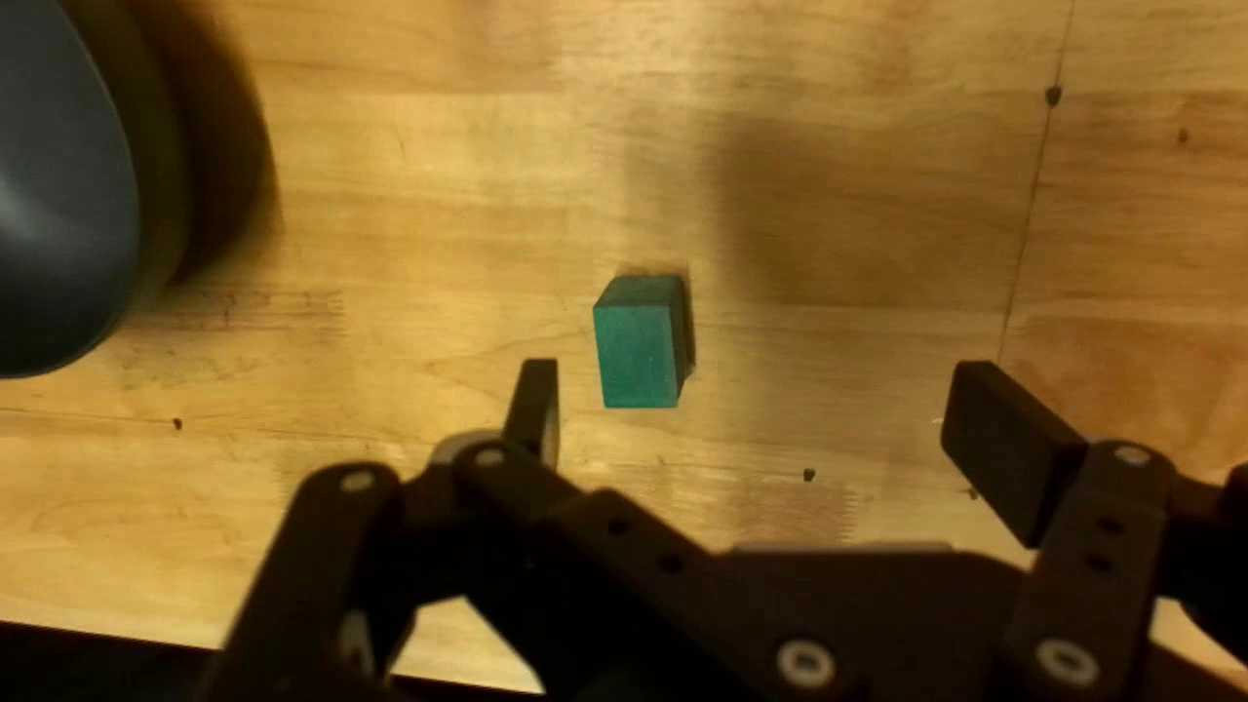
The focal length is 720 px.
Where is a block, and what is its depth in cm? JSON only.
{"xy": [639, 310], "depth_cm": 25.1}
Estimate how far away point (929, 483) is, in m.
0.292
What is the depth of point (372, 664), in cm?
8.8
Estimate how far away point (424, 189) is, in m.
0.278
